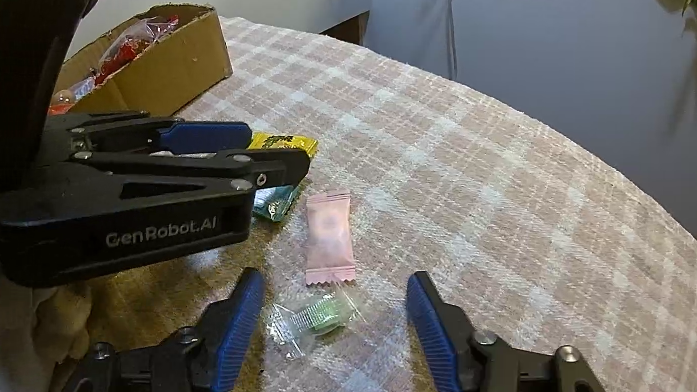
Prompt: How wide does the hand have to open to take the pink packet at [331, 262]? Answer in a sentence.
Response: It's about 19 mm across.

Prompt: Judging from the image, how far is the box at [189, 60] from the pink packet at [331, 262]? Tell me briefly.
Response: ~187 mm

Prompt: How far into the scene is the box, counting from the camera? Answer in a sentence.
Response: The camera is 204 mm from the box.

